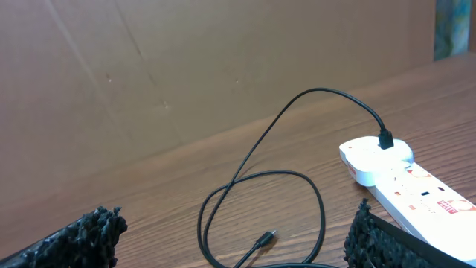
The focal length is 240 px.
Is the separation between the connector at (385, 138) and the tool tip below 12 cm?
no

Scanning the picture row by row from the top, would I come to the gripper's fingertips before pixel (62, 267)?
yes

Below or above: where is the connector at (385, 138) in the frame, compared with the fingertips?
above

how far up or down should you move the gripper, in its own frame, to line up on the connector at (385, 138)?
5.4 cm down

